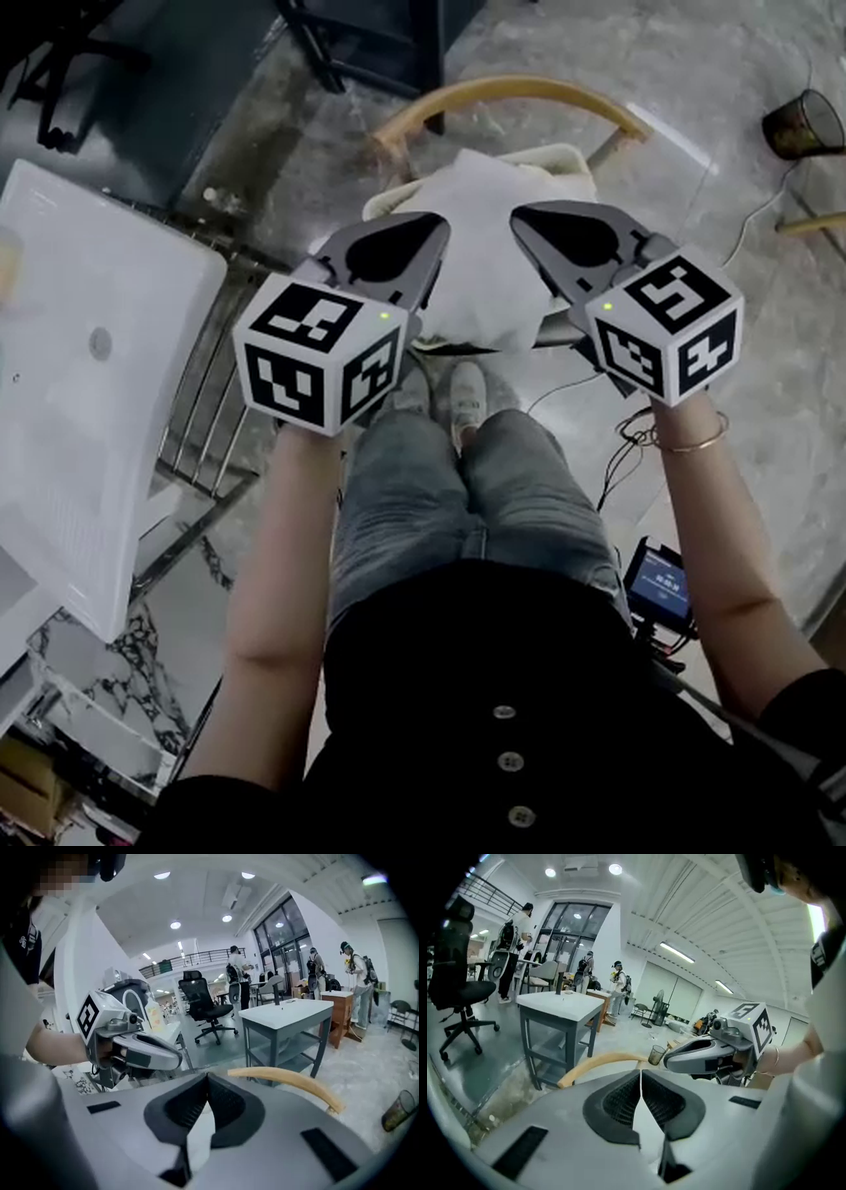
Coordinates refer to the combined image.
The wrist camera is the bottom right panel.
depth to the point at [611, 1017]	3.00 meters.
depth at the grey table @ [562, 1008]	0.42 meters.
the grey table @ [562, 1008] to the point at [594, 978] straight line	3.27 meters.
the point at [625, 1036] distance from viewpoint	2.24 meters.
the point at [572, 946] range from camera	3.34 meters.
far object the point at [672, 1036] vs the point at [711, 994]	The point at [711, 994].
